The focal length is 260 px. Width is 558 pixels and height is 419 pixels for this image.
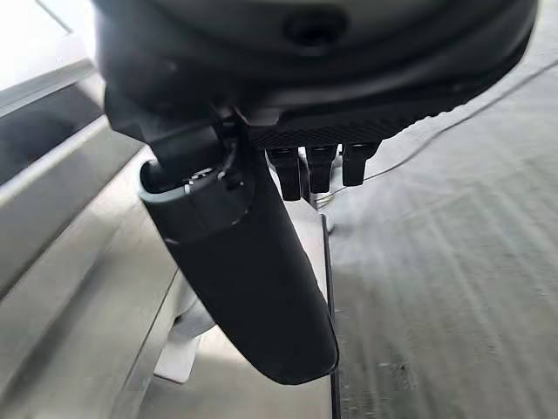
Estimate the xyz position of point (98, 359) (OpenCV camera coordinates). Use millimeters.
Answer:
(-85, 66, 124)

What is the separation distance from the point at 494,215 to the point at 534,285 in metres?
0.174

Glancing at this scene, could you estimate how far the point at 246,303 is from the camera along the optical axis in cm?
6.6

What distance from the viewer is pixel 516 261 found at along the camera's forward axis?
0.498 metres

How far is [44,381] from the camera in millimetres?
139

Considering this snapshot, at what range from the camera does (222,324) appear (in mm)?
67

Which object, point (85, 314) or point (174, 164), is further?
point (85, 314)

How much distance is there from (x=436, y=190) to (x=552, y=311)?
0.375 m

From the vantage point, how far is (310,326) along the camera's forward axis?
78 mm

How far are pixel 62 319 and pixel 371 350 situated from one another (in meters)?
0.611

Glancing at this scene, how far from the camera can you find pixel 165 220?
0.180 ft

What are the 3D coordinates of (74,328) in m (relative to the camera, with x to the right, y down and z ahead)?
(-0.088, 0.048, 0.114)

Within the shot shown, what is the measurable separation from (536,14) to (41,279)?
17.3 cm

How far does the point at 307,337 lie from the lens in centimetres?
7.9

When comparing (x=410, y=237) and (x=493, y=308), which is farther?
(x=410, y=237)

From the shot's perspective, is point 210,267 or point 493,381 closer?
point 210,267

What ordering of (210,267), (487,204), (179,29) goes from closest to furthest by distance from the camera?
1. (179,29)
2. (210,267)
3. (487,204)

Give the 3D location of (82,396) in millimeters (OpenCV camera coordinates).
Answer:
(-110, 100, 146)

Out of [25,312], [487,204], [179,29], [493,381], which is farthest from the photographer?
[487,204]

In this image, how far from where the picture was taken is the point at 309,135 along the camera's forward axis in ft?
0.217

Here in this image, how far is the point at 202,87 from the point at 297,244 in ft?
0.150

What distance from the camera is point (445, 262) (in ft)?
1.928

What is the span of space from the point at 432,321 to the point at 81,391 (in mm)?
584
